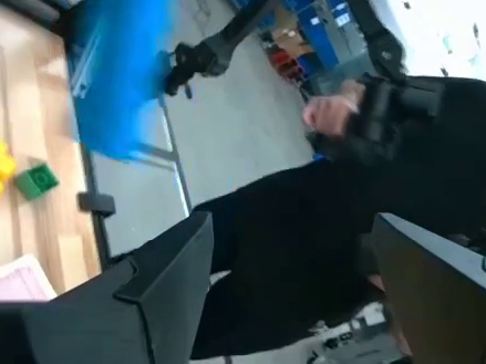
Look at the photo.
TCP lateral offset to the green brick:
0.272 m to the left
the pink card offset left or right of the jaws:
0.253 m to the left
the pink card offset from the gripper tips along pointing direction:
0.190 m
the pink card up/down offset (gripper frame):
0.168 m down
